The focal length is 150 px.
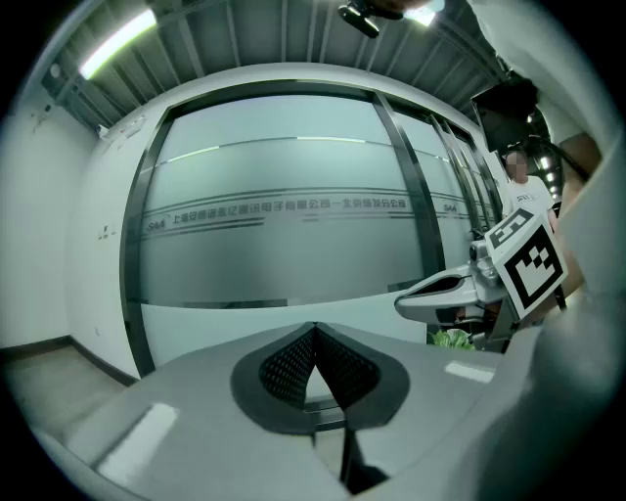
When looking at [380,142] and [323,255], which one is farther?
[380,142]

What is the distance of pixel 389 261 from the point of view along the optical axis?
815 mm

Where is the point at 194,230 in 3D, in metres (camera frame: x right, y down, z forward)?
(-0.708, -0.118, 0.737)

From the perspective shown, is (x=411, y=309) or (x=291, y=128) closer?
(x=411, y=309)

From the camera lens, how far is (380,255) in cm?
81.4

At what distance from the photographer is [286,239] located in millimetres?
777

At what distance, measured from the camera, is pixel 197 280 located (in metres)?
0.711

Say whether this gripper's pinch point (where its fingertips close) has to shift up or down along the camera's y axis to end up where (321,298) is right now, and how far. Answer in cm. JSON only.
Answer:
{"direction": "down", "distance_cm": 20.7}

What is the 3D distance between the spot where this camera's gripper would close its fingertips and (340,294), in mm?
703

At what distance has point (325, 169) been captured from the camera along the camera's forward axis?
2.752 feet

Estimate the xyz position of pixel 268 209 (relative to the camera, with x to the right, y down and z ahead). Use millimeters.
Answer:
(-248, -224, 785)

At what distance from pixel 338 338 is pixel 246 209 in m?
0.843

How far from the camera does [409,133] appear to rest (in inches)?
37.48

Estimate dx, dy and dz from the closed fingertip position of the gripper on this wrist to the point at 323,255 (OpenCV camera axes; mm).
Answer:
(46, -23, 675)

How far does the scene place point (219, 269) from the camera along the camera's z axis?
0.730 metres

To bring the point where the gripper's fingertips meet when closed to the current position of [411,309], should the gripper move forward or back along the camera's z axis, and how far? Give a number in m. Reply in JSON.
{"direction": "forward", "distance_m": 0.035}

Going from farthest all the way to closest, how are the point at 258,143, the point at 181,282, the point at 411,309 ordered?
the point at 258,143
the point at 181,282
the point at 411,309

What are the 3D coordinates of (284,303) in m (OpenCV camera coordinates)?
(-0.152, 0.283, 0.743)

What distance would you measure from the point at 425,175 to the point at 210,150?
63.20 inches

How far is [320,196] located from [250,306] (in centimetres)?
72.4

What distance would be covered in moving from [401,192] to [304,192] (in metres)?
0.651

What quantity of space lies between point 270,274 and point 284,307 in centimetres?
19.0

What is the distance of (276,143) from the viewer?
0.834 m

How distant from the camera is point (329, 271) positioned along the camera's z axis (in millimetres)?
780

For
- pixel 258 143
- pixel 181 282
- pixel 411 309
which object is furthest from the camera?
pixel 258 143

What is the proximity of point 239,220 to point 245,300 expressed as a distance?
442 mm
